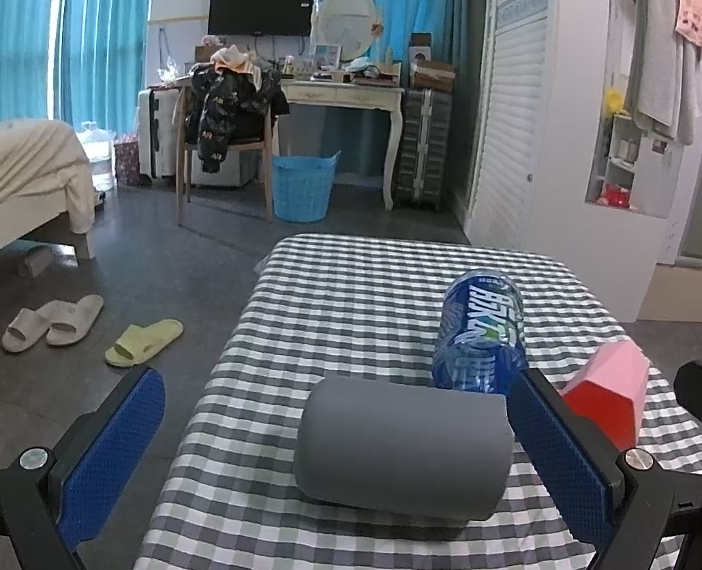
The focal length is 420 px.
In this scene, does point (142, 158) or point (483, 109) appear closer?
point (483, 109)

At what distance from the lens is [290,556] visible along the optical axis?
179mm

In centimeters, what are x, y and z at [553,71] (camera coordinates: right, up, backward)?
(62.1, 62.7, -104.0)

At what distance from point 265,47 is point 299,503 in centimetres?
284.9

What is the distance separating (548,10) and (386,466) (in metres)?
1.389

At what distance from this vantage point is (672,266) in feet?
4.350

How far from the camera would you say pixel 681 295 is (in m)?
1.380

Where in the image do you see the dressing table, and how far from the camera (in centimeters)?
(343, 95), 217.6 centimeters

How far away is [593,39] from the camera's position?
0.970 metres

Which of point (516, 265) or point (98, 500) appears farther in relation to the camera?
point (516, 265)

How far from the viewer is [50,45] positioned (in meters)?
2.371

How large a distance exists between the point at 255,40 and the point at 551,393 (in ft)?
9.617

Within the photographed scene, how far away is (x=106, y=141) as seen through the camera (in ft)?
7.632

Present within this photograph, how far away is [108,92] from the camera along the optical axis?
8.885 ft

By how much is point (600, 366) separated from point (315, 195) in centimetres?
189.0

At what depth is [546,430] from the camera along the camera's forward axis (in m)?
0.088

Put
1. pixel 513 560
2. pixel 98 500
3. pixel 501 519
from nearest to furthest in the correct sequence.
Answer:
pixel 98 500
pixel 513 560
pixel 501 519

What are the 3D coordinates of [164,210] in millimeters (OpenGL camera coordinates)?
(-1019, 395, -2114)
